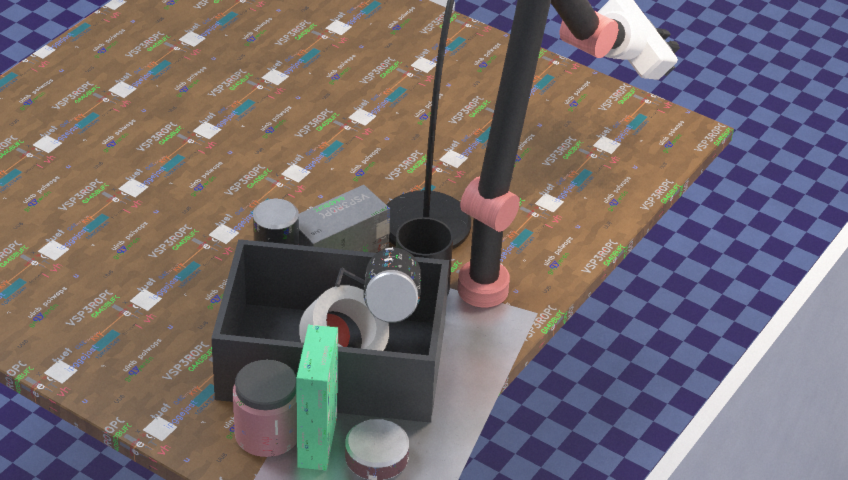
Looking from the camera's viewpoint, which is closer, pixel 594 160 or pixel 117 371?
pixel 117 371

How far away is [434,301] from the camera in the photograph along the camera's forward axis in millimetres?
2616

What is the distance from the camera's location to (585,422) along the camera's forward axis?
3605 millimetres

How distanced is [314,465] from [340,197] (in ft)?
1.550

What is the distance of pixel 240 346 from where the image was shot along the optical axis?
2.445m

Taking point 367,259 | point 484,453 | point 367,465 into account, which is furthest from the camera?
point 484,453

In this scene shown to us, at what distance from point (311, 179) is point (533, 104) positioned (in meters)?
0.417

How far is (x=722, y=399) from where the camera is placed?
2146 millimetres

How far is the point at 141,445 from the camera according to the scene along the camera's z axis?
2.455 m

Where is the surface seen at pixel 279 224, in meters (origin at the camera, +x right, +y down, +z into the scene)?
(-0.206, -0.022, 2.614)

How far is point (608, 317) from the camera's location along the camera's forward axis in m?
3.829

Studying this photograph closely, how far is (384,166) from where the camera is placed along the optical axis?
2.911 metres

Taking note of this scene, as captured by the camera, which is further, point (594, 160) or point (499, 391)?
point (594, 160)

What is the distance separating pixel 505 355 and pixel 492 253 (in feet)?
0.483

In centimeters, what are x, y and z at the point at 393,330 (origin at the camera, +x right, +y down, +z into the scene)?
(-4.4, 13.0, 263.1)

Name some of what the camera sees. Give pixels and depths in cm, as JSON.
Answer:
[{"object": "jar", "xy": [392, 285], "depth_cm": 244.0}]

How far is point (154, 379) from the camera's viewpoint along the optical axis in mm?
2546

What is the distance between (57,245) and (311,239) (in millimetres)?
395
